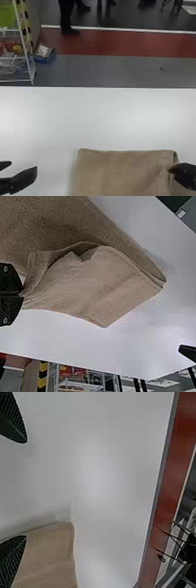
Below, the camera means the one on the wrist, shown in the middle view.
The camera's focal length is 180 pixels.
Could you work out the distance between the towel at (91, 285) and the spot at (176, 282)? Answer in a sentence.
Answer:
The distance from the towel at (91, 285) to the spot at (176, 282) is 7.4 inches.
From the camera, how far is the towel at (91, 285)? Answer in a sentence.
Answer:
The towel at (91, 285) has a depth from the camera of 13.6 inches.
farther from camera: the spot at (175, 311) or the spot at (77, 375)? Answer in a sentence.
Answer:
Out of the spot at (175, 311) and the spot at (77, 375), the one further from the camera is the spot at (77, 375).
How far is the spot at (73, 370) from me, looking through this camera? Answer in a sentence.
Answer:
Judging by eye, the spot at (73, 370) is 69.5 inches from the camera.
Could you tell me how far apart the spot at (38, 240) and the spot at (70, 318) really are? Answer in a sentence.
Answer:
The estimated distance from the spot at (70, 318) to the spot at (38, 240) is 9.1 inches.
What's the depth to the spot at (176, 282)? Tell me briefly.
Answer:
The spot at (176, 282) is at a depth of 15.4 inches.
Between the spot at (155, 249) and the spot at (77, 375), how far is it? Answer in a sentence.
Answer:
A straight line from the spot at (77, 375) to the spot at (155, 249) would be 69.1 inches long.
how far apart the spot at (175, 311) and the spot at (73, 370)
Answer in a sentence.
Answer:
Taking depth into account, the spot at (175, 311) and the spot at (73, 370) are 60.7 inches apart.
